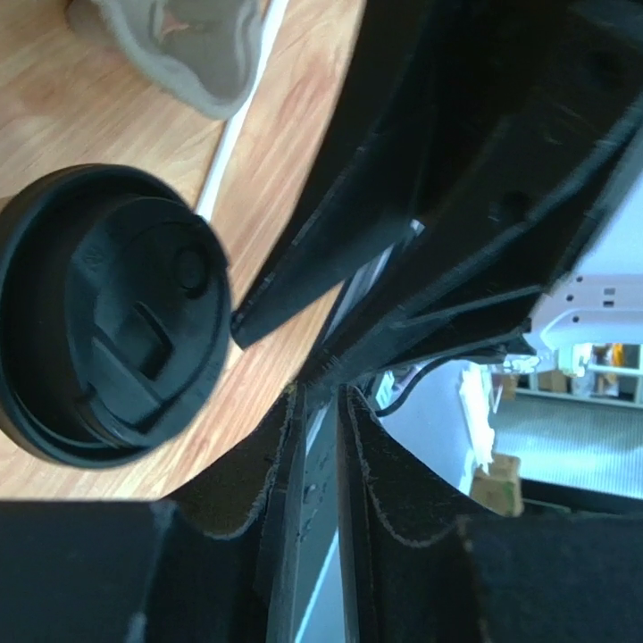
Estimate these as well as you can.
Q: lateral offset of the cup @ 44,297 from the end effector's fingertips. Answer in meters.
Left by 0.067 m.
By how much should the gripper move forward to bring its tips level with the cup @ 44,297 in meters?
0.013 m.
